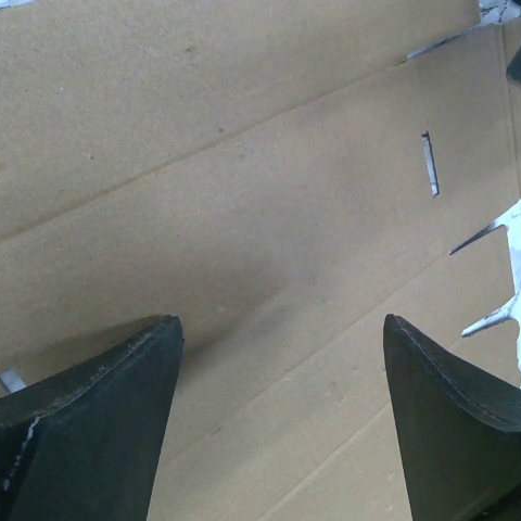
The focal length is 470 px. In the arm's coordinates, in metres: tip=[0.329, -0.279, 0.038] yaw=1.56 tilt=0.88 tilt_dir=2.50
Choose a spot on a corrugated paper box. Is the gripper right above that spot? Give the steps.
Corrugated paper box: pixel (130, 160)
Spot straight below the gripper: (244, 308)
Offset right in the picture: about -0.038 m
Offset up in the picture: about 0.051 m
Picture right, in the arm's axes = (cos(yaw), sin(yaw)) = (cos(1.56), sin(1.56)) = (0.011, 1.000)
Picture up, in the arm's axes = (-sin(yaw), cos(yaw)) = (-1.000, 0.011)
Move = offset right * picture right + offset up * picture up = -0.038 * (0.011, 1.000) + 0.051 * (-1.000, 0.011) = (-0.051, -0.037) m
Goal = tip + move = (0.329, -0.279) + (-0.051, -0.037) = (0.278, -0.316) m
Distance to move = sqrt((-0.051)^2 + (-0.037)^2) = 0.063 m
Lined up (within 0.02 m)? 0.063 >= 0.02, so no
